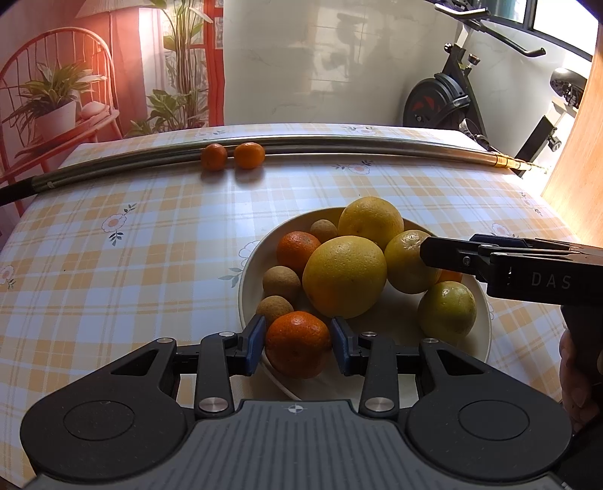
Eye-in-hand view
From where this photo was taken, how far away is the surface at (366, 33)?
Approx. 109.9 centimetres.
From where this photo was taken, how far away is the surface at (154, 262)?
Approx. 23.7 centimetres.
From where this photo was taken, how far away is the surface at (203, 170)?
Approx. 34.8 centimetres.
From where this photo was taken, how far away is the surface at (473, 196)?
Approx. 36.0 centimetres.
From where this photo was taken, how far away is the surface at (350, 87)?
Approx. 133.0 centimetres.
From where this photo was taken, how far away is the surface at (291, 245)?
Approx. 21.5 centimetres.
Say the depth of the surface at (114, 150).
Approx. 39.8 centimetres.
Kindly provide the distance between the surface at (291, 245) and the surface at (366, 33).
Approx. 149.2 centimetres.
